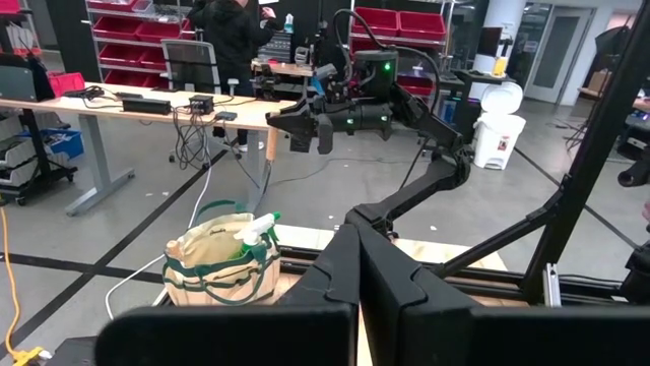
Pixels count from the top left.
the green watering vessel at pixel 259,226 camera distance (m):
0.6
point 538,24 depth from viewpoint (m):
5.2
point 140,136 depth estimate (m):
3.8
